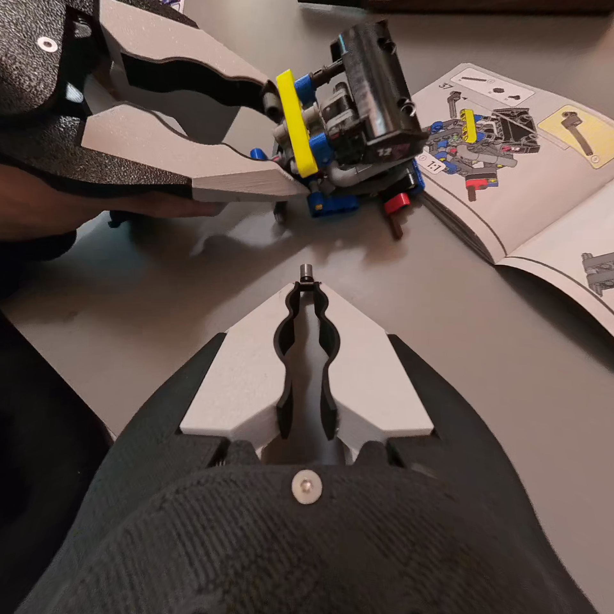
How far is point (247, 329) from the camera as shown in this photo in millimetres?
96

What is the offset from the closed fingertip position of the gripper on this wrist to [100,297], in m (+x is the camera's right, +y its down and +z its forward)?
(-0.148, 0.008, 0.033)

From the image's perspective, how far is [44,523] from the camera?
0.155m

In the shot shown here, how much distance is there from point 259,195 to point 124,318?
12.7 centimetres

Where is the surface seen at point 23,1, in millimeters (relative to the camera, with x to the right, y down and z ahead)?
(-107, -115, 97)

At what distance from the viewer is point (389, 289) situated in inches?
6.09

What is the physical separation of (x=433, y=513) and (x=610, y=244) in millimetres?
160

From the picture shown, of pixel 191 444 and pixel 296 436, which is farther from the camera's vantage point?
pixel 296 436

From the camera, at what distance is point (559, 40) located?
0.189m

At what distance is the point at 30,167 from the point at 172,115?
0.084m

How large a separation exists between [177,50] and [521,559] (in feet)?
0.661

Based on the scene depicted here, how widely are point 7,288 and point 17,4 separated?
190mm

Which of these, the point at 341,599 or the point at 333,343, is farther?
the point at 333,343

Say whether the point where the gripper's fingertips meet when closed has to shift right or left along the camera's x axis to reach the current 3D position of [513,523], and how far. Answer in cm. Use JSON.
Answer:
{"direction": "right", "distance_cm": 3.9}

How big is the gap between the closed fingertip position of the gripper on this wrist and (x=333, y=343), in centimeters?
6.5

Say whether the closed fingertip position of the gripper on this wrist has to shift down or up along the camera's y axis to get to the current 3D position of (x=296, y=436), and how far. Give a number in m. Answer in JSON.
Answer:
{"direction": "down", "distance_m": 0.084}

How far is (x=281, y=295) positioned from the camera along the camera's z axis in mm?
117

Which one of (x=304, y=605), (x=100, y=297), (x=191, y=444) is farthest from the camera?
(x=100, y=297)

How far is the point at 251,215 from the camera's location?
18.7 centimetres

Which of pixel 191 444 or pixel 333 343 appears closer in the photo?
pixel 191 444

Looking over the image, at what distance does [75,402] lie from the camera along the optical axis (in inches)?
7.61

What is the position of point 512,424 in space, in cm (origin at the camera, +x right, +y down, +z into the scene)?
(9.9, 5.7, 12.5)

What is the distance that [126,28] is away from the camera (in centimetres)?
11.2

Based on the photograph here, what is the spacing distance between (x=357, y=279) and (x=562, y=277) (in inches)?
3.89

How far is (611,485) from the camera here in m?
0.112

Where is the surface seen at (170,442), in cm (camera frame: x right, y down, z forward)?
(-3.2, 3.2, 6.1)

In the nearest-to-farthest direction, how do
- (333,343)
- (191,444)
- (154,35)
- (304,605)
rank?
1. (304,605)
2. (191,444)
3. (333,343)
4. (154,35)
